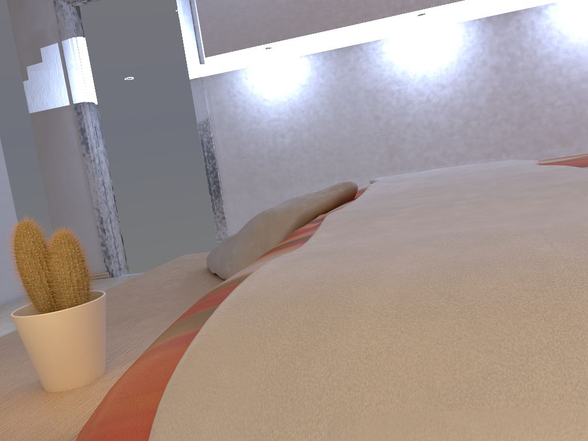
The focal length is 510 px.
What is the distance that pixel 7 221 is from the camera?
137 inches

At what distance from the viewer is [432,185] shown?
1188mm

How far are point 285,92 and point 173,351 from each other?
3.10 m

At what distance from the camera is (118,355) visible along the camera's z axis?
0.94 metres

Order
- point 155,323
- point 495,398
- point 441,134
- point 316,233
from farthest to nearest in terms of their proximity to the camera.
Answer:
point 441,134
point 155,323
point 316,233
point 495,398

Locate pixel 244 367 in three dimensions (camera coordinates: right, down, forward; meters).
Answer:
(-0.03, 0.10, 0.34)

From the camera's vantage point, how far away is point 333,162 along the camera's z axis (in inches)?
131

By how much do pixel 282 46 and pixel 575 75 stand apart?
1744mm

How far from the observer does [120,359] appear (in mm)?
914

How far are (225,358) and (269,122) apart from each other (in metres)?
3.15

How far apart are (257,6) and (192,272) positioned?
203 cm

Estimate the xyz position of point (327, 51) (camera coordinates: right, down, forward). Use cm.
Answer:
(21, -108, 325)

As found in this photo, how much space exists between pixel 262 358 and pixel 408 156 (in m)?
3.01

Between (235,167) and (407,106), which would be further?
(235,167)

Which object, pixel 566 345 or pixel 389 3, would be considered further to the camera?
pixel 389 3

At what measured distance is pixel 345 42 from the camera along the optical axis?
10.6 feet

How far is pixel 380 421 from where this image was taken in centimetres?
29

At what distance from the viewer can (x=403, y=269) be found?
0.40m

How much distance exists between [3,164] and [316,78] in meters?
2.22

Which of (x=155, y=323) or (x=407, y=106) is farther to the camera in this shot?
(x=407, y=106)

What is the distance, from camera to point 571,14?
2905mm

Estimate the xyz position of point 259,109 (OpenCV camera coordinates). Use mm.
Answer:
(-232, -740, 3407)

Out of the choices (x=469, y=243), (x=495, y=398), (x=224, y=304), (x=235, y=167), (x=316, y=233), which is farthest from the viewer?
(x=235, y=167)
